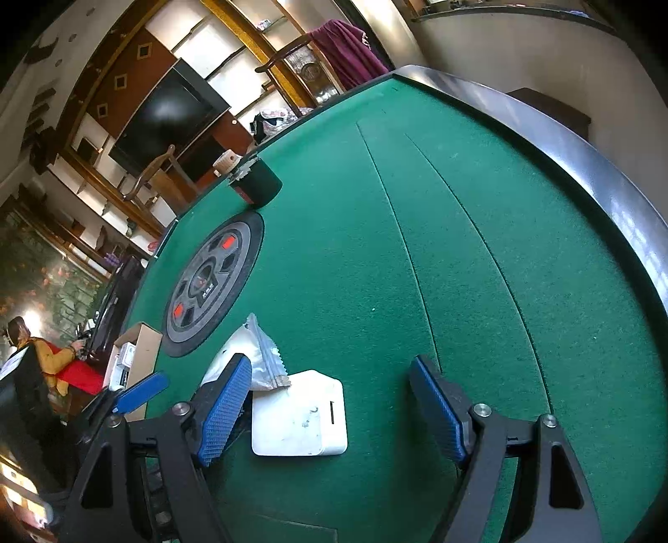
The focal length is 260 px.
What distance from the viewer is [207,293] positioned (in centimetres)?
29.3

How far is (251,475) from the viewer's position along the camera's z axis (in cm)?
13.5

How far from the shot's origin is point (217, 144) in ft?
6.231

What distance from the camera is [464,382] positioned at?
106 mm

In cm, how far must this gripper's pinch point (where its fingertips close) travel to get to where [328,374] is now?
2.7

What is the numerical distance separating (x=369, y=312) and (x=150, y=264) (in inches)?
28.72

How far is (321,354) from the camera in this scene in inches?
6.33

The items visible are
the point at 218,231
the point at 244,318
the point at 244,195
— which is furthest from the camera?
the point at 218,231

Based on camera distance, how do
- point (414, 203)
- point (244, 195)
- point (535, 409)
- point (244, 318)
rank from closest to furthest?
point (535, 409), point (414, 203), point (244, 318), point (244, 195)

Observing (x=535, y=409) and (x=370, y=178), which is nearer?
(x=535, y=409)

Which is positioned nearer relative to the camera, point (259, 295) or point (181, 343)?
point (259, 295)

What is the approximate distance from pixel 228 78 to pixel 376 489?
2423 millimetres

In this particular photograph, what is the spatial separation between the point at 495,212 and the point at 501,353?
0.095 m

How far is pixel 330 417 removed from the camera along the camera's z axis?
118 mm

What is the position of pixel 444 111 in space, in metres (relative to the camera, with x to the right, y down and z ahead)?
(0.140, -0.217, 0.237)

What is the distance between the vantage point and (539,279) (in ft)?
0.345

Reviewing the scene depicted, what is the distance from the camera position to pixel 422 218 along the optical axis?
173 millimetres

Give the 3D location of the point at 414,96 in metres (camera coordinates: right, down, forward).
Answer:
(0.131, -0.298, 0.302)

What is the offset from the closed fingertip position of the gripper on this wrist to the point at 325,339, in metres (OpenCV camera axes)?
(-0.004, -0.003, 0.036)

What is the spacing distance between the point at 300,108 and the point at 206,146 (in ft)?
3.105

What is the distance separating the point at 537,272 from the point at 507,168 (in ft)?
0.324

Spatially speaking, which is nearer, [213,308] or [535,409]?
[535,409]

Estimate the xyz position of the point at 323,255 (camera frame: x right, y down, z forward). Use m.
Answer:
(-0.006, -0.027, 0.210)

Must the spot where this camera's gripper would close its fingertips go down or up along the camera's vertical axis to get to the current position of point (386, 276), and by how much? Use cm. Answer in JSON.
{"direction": "up", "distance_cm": 4.4}

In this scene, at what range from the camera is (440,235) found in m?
0.158

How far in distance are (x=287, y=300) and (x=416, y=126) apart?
9.74 inches

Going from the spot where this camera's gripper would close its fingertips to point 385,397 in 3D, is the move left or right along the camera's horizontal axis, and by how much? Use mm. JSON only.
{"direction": "right", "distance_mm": 28}
